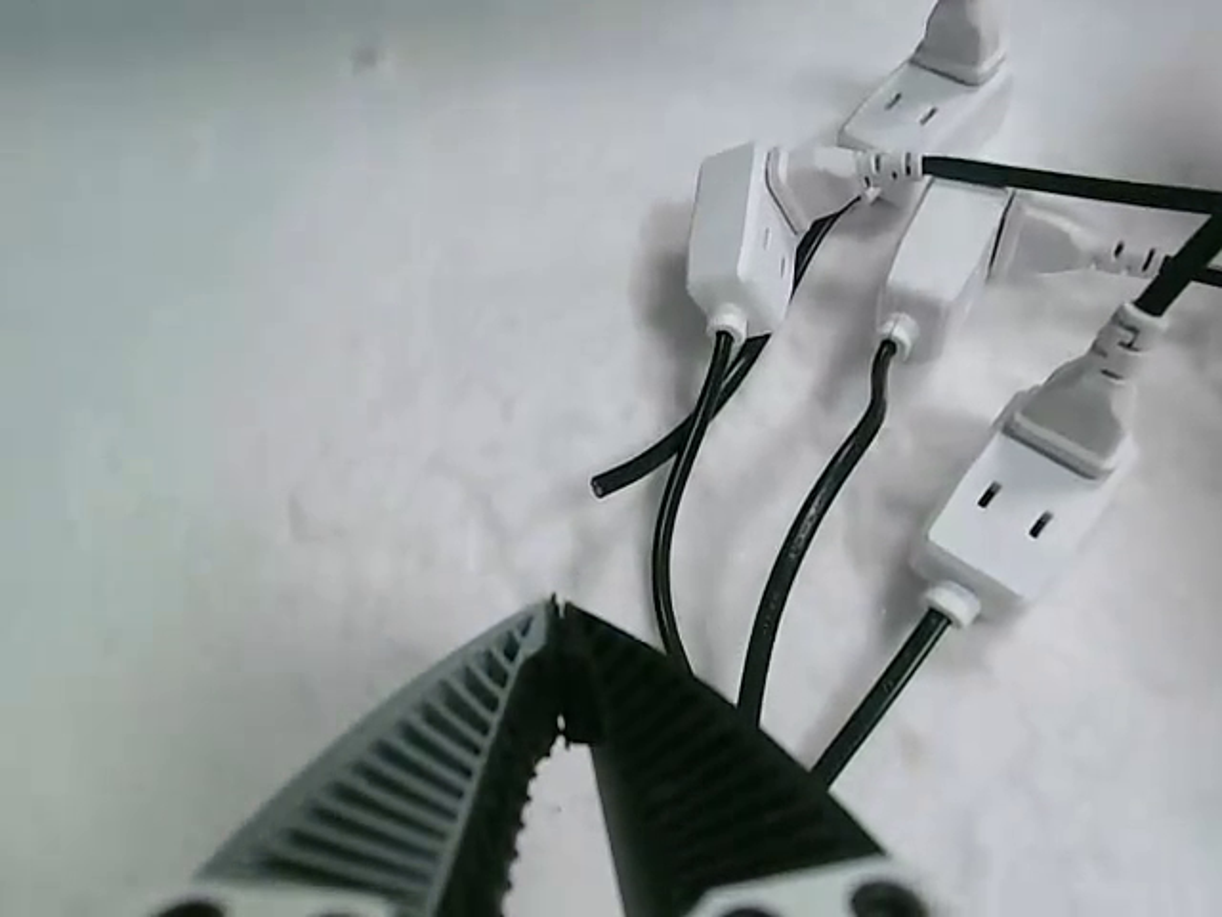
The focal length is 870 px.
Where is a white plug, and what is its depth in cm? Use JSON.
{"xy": [739, 239], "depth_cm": 20.8}
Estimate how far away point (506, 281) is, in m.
0.246
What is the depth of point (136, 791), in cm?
20.4
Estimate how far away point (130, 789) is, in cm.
20.5
